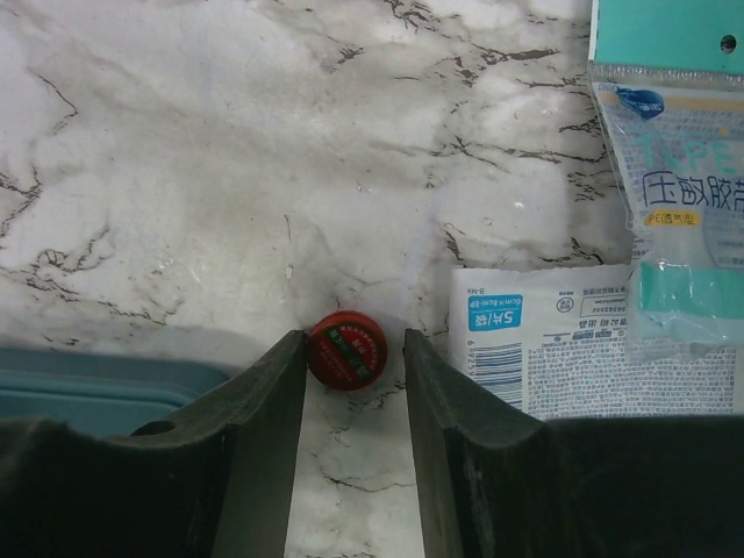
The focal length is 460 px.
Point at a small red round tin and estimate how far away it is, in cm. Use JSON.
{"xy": [347, 350], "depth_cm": 14.5}
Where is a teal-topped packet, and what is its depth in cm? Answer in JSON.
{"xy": [674, 233], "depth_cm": 11.3}
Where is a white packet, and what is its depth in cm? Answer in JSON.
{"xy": [546, 337], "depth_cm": 13.4}
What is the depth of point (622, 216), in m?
0.141
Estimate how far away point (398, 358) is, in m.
0.154
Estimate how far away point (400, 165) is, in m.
0.138
